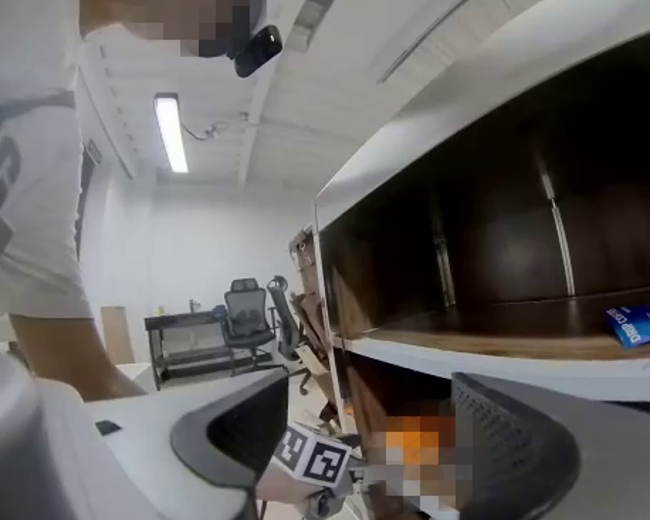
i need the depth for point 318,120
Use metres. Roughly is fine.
Point 318,120 sits about 2.33 metres away.
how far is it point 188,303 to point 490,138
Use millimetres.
It's about 3344 millimetres.
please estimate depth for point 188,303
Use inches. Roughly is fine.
Point 188,303 sits about 107 inches away.
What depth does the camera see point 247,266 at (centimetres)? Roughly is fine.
Its depth is about 314 centimetres.
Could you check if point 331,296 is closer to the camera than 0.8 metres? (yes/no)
yes
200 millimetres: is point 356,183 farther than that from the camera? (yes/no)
yes
